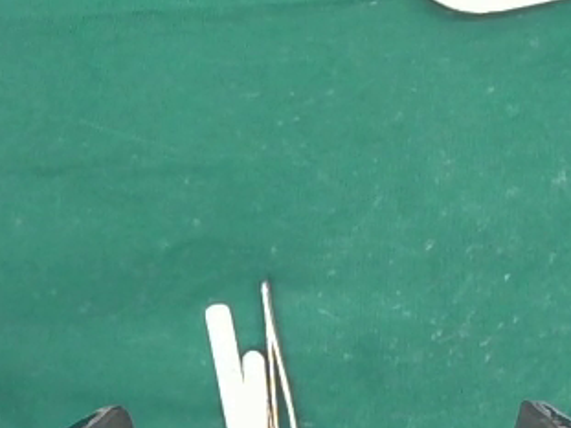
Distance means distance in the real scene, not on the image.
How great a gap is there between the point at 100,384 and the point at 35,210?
72mm

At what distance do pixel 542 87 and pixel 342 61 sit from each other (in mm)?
83

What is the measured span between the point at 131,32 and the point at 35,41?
0.035 m

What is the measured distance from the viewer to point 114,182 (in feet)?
0.949

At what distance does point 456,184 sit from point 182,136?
11.1 centimetres

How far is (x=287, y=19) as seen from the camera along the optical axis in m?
0.289

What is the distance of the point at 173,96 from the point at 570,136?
161 millimetres

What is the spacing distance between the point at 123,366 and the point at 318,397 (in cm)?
7.9

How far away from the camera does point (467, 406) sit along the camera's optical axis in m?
0.291

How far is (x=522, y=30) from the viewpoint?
29.0 centimetres

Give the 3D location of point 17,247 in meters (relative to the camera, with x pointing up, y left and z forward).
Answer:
(-0.014, 0.103, 0.289)

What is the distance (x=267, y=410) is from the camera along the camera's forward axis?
0.287 meters

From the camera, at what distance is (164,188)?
0.289m

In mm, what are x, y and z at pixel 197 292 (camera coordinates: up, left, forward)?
(-32, 35, 290)

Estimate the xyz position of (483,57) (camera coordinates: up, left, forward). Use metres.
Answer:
(0.063, -0.080, 0.290)

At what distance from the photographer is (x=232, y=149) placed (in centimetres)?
29.0

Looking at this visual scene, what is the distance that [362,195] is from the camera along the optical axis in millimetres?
290

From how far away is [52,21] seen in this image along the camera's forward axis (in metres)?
0.288
